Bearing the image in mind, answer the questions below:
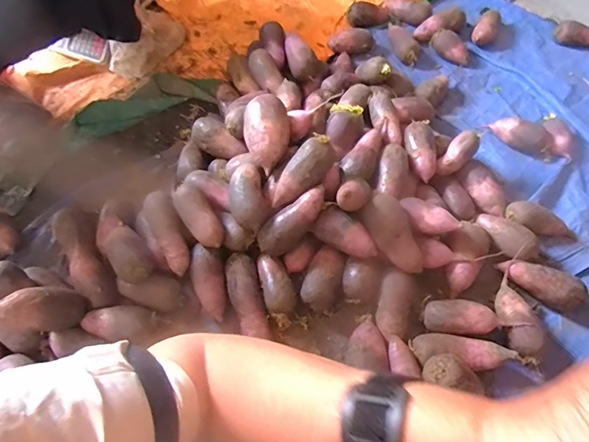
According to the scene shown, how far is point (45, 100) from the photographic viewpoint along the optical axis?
113.9 cm

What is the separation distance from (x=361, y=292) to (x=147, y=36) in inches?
35.61

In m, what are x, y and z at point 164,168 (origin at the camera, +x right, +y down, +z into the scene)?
(-0.326, -0.132, 1.052)

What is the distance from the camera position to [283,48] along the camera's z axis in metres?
1.121

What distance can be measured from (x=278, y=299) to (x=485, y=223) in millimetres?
475

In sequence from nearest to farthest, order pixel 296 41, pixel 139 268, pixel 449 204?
pixel 139 268, pixel 449 204, pixel 296 41

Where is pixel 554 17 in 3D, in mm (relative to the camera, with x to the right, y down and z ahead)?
(809, -631, 1305)

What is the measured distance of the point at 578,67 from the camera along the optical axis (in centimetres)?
121.5

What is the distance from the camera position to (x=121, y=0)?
39.98 inches

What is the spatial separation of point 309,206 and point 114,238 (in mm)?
400

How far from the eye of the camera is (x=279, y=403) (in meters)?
0.256

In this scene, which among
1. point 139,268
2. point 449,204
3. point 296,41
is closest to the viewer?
point 139,268

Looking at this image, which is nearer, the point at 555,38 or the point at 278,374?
the point at 278,374

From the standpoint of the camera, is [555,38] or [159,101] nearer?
[159,101]

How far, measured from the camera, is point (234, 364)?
0.928 feet

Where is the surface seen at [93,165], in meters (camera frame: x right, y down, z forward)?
(-0.499, -0.137, 1.040)

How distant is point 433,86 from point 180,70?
0.721m

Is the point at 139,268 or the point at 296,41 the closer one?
the point at 139,268

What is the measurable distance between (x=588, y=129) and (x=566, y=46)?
0.374 metres

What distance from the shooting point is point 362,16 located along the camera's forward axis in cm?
130.3

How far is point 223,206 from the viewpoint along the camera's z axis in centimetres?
87.8

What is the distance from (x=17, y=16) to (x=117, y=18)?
214mm

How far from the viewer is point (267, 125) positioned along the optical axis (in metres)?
0.844
